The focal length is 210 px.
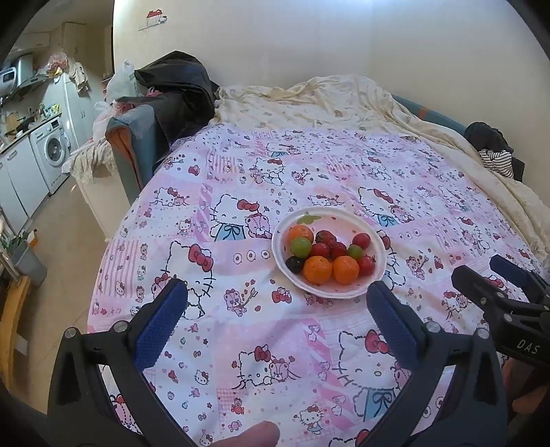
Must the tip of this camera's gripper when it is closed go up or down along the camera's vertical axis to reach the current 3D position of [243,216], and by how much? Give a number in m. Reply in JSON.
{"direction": "up", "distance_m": 0.043}

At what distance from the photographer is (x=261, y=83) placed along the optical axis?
52.37 inches

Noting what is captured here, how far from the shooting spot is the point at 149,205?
13.60 inches

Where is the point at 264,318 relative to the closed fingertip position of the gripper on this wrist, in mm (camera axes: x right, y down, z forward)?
(-15, 89, 117)

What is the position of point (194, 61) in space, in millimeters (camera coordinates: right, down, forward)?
(-522, -1009, 984)

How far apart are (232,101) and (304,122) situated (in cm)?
53.0

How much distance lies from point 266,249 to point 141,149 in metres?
0.375

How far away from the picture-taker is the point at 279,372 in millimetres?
198

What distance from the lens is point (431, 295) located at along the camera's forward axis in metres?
0.261

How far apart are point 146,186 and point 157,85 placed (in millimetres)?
843

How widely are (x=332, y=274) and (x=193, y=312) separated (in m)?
0.209

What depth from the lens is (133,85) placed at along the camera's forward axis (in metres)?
0.705

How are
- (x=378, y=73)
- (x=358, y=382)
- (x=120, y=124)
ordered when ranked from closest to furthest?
(x=358, y=382), (x=120, y=124), (x=378, y=73)

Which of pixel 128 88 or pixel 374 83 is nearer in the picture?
pixel 128 88

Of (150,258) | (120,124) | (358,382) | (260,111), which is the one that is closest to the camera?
(358,382)

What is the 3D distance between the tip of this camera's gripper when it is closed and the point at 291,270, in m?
0.185

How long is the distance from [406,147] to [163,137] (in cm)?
93.4

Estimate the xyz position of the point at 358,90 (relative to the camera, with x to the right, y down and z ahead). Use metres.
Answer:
(0.588, -0.931, 1.231)

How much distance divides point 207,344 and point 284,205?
0.300 metres

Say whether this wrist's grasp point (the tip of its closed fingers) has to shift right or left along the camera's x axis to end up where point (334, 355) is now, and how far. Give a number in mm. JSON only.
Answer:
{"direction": "right", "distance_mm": 74}

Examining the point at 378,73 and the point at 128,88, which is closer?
the point at 128,88

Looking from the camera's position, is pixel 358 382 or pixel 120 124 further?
pixel 120 124

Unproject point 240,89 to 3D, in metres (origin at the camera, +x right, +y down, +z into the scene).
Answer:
(-0.254, -0.926, 1.275)

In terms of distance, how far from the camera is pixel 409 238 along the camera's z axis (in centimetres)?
37.1

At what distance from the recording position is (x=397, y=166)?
0.604 metres

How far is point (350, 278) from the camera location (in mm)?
294

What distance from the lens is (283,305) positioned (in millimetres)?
261
